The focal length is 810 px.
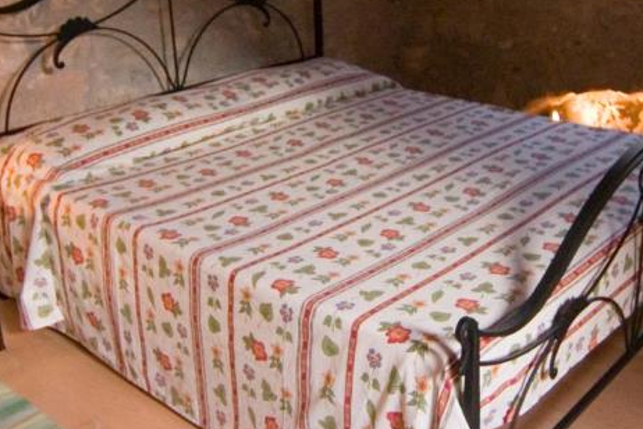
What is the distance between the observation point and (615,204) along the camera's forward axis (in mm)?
2553

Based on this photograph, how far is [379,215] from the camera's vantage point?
2.62 m

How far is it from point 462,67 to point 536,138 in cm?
189

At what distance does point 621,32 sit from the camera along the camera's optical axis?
4.31 metres

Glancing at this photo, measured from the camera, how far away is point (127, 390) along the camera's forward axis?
288cm

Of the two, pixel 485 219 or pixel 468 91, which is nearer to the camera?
pixel 485 219

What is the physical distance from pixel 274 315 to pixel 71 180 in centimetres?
115

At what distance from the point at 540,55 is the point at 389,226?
8.51 ft

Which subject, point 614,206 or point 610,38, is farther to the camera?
point 610,38

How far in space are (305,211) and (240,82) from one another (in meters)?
1.18

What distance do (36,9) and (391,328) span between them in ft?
7.34

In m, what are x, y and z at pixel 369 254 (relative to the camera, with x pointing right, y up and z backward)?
(0.14, -0.11, -2.35)

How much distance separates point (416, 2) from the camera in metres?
5.06

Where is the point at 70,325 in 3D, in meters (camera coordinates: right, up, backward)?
(-0.90, -0.39, -3.04)

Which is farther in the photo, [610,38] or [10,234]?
[610,38]

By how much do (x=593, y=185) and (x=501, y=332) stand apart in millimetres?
1150

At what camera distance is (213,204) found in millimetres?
2752

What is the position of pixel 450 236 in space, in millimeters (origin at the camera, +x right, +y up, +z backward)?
(394, -63, -2443)

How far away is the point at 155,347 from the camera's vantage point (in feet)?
8.65

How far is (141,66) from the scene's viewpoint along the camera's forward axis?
3.74 meters

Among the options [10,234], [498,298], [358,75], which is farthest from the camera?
[358,75]

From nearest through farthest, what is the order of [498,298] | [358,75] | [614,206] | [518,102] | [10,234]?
[498,298], [614,206], [10,234], [358,75], [518,102]

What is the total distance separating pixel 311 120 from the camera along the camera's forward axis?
11.8 ft
